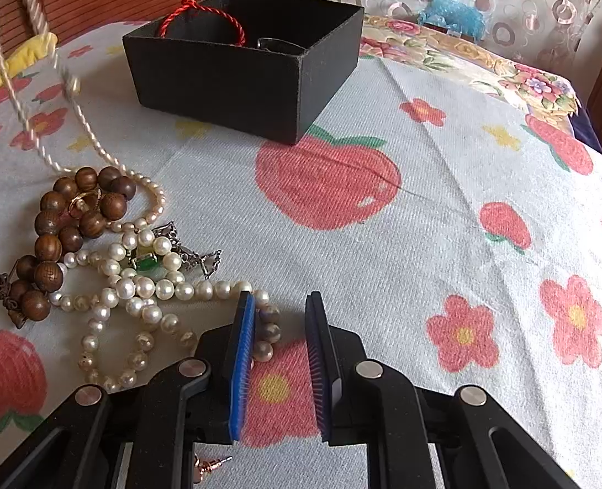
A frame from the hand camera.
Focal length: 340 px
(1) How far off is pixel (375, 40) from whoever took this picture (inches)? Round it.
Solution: 39 inches.
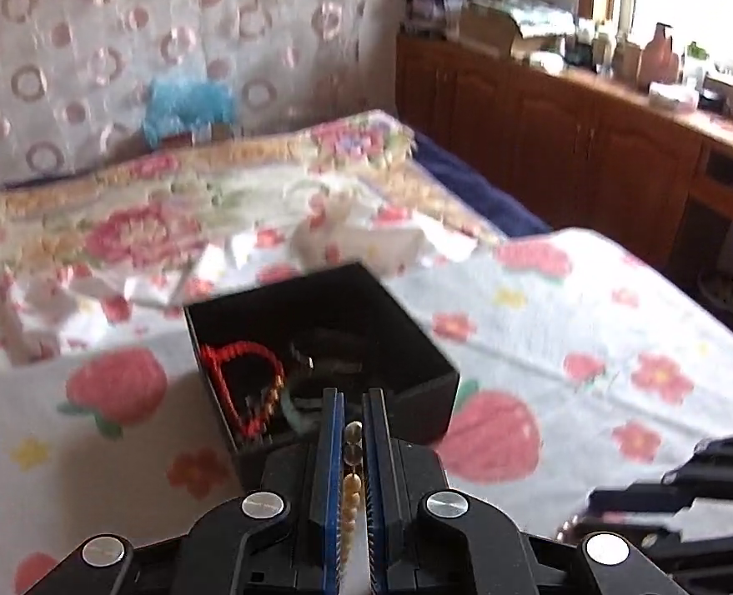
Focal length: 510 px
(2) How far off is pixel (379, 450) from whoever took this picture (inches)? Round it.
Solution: 4 inches.
